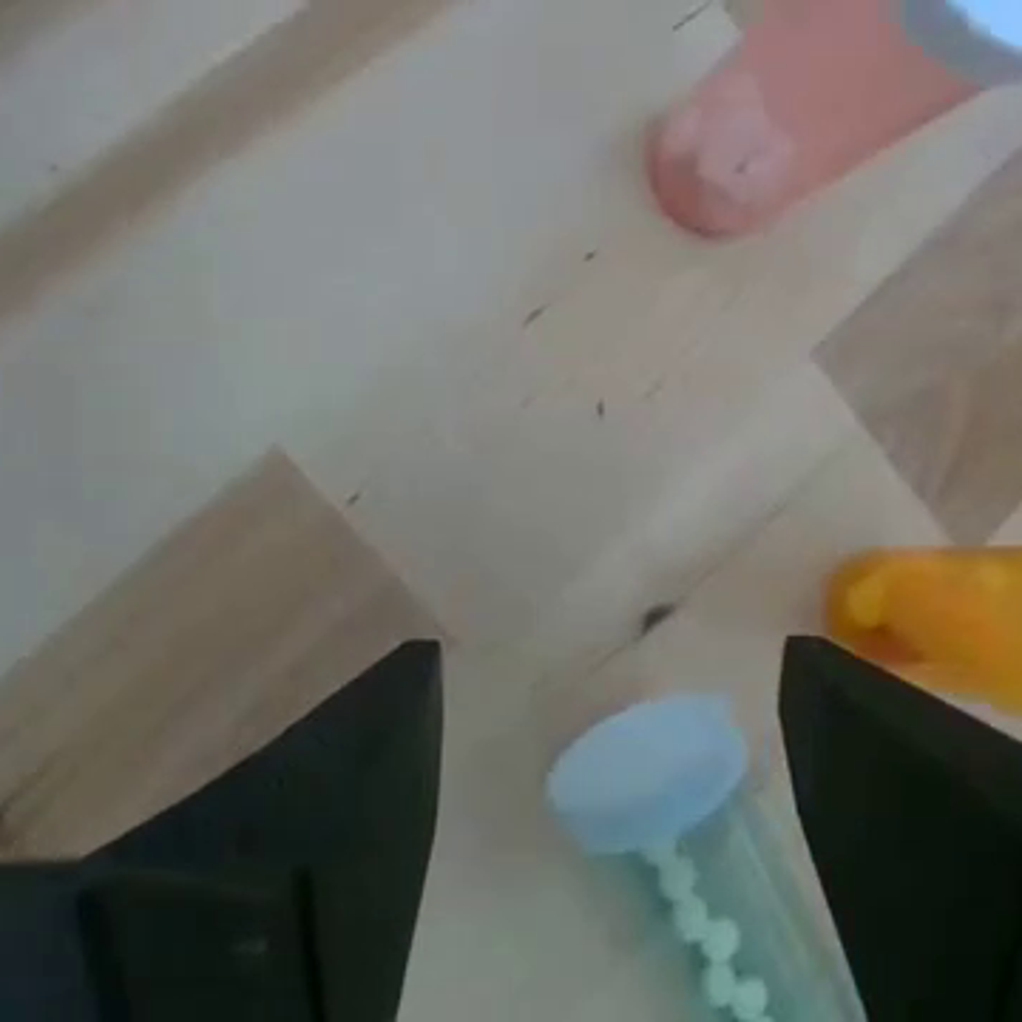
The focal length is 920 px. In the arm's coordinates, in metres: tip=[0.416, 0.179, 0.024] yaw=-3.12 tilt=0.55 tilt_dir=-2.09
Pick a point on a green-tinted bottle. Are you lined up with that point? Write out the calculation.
Green-tinted bottle: pixel (722, 907)
Spot straight below the gripper: (511, 659)
Offset right in the picture ≈ 0.036 m
Offset up in the picture ≈ -0.039 m
Picture right, in the arm's axes = (cos(yaw), sin(yaw)) = (cos(-3.12), sin(-3.12)) = (-1.000, -0.022)
Picture up, in the arm's axes = (-sin(yaw), cos(yaw)) = (0.022, -1.000)
Move = offset right · picture right + offset up · picture up = 0.036 · (-1.000, -0.022) + (-0.039) · (0.022, -1.000) = (-0.037, 0.038) m
New position = tip + move = (0.416, 0.179) + (-0.037, 0.038) = (0.379, 0.217) m
Distance to move = √((-0.037)² + 0.038²) = 0.053 m
Lined up (within 0.02 m)? 0.053 ≥ 0.02, so no
